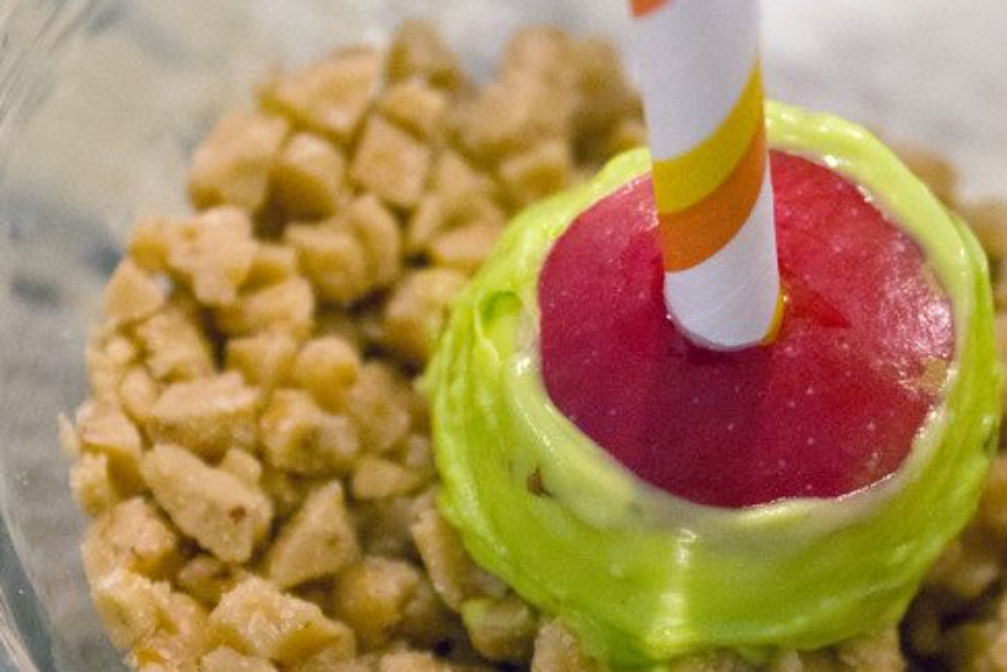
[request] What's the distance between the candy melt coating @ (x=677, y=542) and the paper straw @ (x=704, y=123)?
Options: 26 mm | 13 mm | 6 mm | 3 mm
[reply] 26 mm
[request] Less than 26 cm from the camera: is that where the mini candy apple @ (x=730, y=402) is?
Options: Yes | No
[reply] Yes
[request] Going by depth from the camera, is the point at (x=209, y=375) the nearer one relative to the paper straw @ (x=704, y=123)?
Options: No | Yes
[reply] No
